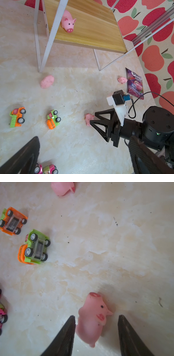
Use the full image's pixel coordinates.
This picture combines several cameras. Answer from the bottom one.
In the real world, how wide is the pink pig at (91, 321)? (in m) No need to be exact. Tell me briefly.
Around 0.03 m across.
